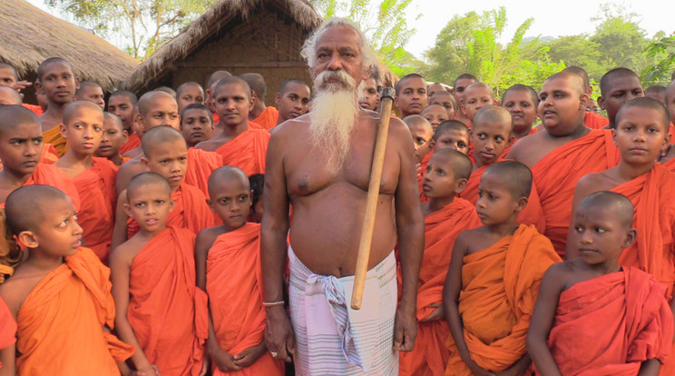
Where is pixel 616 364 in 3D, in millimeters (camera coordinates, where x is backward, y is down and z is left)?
(-2488, 892, -1411)

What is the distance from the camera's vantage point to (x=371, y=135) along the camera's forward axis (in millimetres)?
2586

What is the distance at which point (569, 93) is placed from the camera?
3725 mm

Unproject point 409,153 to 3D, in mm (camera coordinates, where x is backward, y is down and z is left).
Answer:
(-2613, -185, -383)

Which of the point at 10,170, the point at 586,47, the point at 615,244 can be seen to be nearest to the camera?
the point at 615,244

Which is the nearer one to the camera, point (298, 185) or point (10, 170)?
point (298, 185)

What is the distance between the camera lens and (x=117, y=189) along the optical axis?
12.9 ft

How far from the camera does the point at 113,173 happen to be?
13.5 ft

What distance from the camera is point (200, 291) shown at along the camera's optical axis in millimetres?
3137

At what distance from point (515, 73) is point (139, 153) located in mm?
19790

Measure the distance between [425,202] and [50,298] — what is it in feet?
8.15

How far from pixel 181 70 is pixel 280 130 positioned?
26.1ft

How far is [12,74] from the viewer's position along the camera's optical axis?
18.0 feet

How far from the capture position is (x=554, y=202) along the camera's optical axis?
11.4 ft

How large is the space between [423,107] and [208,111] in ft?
8.10

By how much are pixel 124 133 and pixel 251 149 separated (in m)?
1.22

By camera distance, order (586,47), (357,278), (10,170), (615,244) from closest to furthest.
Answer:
(357,278), (615,244), (10,170), (586,47)

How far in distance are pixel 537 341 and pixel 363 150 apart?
1.41 metres

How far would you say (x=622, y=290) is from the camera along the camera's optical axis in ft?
8.46

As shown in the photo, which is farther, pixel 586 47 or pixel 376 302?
pixel 586 47

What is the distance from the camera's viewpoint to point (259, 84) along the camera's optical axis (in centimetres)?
652

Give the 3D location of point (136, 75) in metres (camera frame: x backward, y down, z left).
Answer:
(-9.28, -2.11, 3.79)

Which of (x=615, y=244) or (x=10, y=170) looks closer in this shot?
(x=615, y=244)
